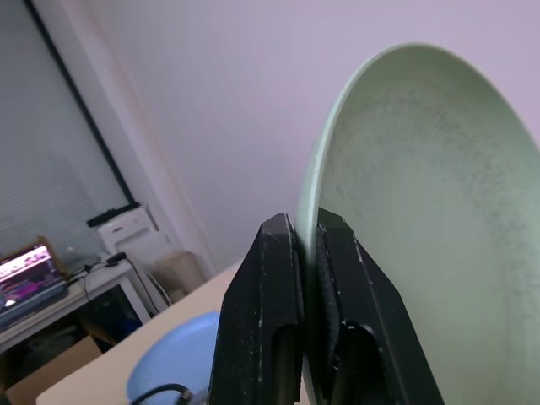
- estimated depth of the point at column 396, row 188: 14.1 centimeters
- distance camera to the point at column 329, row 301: 6.5 centimeters
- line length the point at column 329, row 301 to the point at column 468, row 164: 14.7 centimeters
